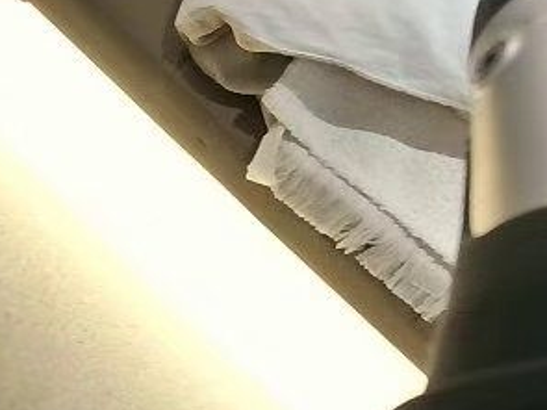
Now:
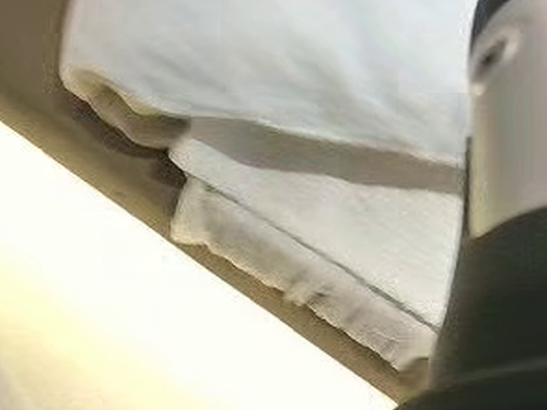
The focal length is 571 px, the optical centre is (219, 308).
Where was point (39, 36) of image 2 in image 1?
out of view
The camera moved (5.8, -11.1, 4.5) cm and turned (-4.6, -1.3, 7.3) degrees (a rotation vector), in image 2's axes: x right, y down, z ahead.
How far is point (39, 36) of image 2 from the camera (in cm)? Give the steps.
Match in image 1: out of view, so can't triangulate
Depth by eye ≈ 47.8 cm
